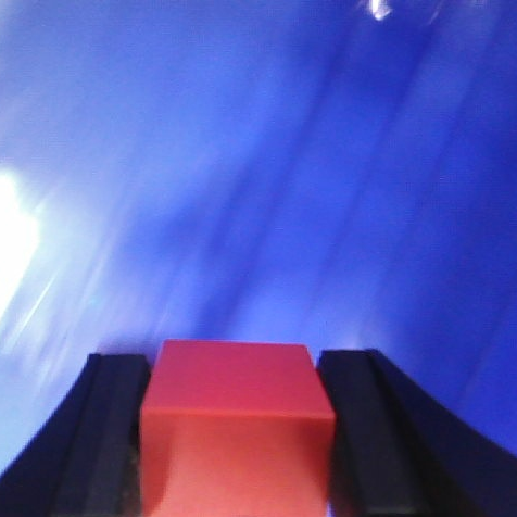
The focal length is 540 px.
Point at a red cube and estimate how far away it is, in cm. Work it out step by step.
Pixel: (237, 430)
Edge pixels: (140, 430), (335, 430)
Size in pixels = 335 - 140 = 195 px
Actual size ≈ 3.2 cm
Distance = focal length × actual size / size in pixels = 540 × 3.2 / 195 = 8.9 cm
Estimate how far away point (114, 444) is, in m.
0.082
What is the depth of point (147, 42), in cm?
23.4
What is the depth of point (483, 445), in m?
0.076
